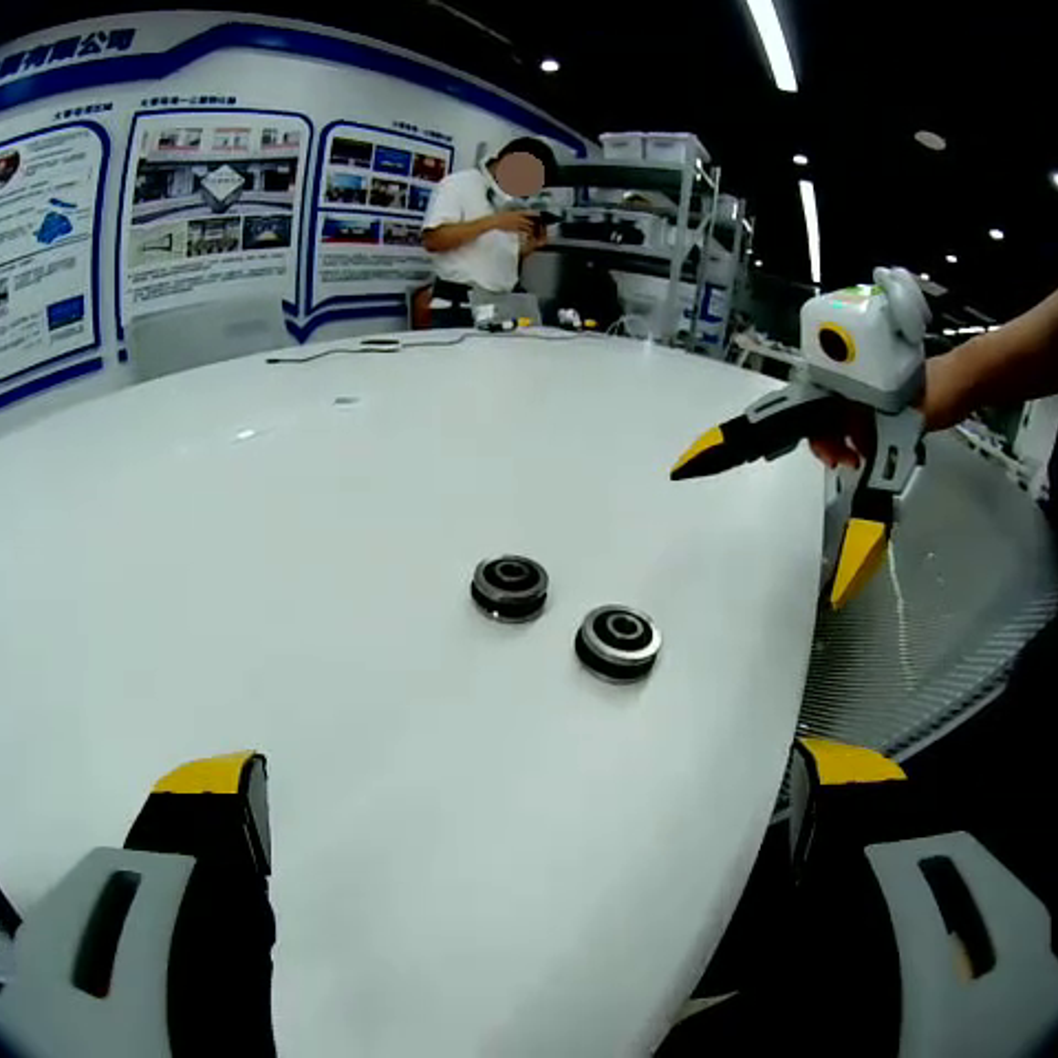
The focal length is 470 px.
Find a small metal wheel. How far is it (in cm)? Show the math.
Location: (514, 583)
Edge pixels: (470, 589), (547, 589)
Size in the image = 547 − 470 = 77 px
Real size ≈ 4.2 cm
Distance from the camera = focal length × real size ÷ size in the image = 470 × 4.2 ÷ 77 = 25.6 cm
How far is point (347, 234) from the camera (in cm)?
195.7
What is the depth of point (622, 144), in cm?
190.1
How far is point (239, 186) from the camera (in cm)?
136.4
